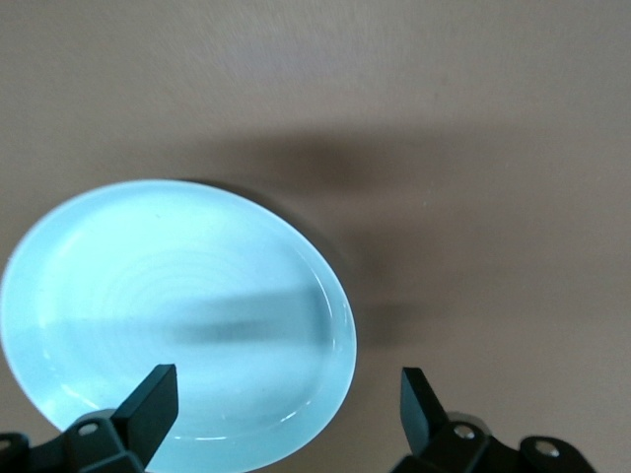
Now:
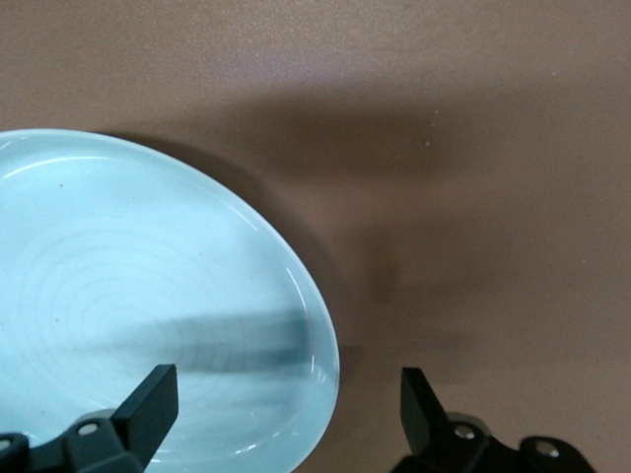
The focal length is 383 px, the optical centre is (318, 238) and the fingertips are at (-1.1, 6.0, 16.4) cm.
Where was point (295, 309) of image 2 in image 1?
[315, 288]
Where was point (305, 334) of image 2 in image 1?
[325, 309]
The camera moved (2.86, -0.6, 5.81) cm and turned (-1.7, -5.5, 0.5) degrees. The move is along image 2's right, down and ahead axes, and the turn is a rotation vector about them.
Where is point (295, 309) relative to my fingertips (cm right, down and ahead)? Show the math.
Match in image 1: (315, 288)
Lens distortion: small
With the camera's turn undone = (315, 288) rotated by (1.7, 5.5, -0.5) degrees = (352, 277)
Shift in x = 352 − 295 = 57 px
Pixels from centre = 352 − 318 = 34 px
Depth = (focal length × move right − pixels from centre × move ahead) / shift = (383 × 2.86 − 34 × 5.81) / 57 = (1095.38 − 197.54) / 57 = 897.84 / 57 = 15.8 cm
Right of the camera = (x − centre x) × depth / focal length = (295 − 318) × 15.8 / 383 = -0.9 cm
Down from the camera = (y − centre y) × depth / focal length = (309 − 238) × 15.8 / 383 = 2.9 cm
Offset = (right, down, depth) − fingertips = (-0.9, 2.9, 15.8) − (-1.1, 6.0, 16.4) = (0.2, -3.1, -0.6) cm
Between the fingers? no
